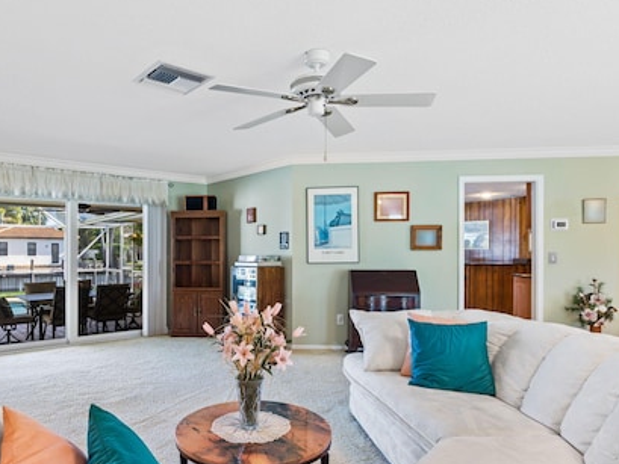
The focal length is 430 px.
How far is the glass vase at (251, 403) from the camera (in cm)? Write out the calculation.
Opposite edges: (250, 378), (250, 429)
Real span: about 25.1 cm
Span in the image = 429 - 378 = 51 px
Depth = focal length * real span / span in the image = 430 * 25.1 / 51 = 211.6 cm
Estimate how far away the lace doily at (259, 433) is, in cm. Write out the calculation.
Opposite edges: (210, 427), (291, 427)
Real span: about 39.1 cm
Span in the image = 291 - 210 = 81 px
Depth = focal length * real span / span in the image = 430 * 39.1 / 81 = 207.6 cm
